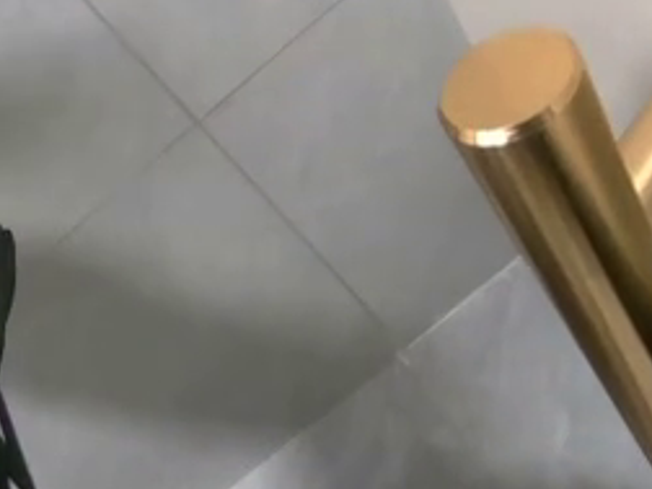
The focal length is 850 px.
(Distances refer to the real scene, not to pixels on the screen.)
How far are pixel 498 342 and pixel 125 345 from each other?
1.189 ft

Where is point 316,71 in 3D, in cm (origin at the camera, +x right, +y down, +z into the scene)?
(-0.9, -13.0, 64.3)

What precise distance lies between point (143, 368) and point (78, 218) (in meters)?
0.18

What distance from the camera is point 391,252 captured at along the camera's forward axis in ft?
2.63

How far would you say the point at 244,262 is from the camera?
744 mm

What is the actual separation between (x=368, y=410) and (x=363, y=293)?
144 mm

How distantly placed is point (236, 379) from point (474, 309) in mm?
254

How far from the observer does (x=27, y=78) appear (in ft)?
1.87

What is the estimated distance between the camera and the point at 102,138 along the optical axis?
24.45 inches

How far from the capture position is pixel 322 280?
0.79m

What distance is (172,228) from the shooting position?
69.4cm

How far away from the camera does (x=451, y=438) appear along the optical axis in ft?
2.69

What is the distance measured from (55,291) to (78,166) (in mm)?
119

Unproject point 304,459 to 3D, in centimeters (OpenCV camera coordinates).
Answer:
(-2.5, 23.0, 90.0)

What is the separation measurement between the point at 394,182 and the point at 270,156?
0.412ft

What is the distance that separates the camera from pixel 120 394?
78.5 cm

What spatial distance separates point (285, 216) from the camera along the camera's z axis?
28.79 inches

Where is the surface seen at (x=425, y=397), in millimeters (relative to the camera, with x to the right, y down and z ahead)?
(98, 155, 860)
